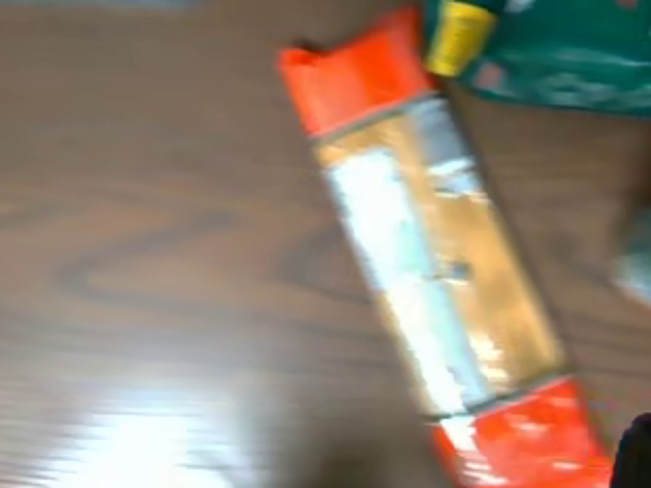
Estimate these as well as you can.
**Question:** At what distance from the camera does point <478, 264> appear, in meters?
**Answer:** Approx. 0.410 meters.

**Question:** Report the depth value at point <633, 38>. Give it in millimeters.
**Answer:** Approx. 372 millimeters.

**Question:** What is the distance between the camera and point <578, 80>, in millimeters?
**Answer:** Approx. 394 millimeters.

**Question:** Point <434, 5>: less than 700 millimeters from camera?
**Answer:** Yes.

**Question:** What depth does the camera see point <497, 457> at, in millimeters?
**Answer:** Approx. 404 millimeters.

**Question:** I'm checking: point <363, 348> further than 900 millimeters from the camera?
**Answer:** No.

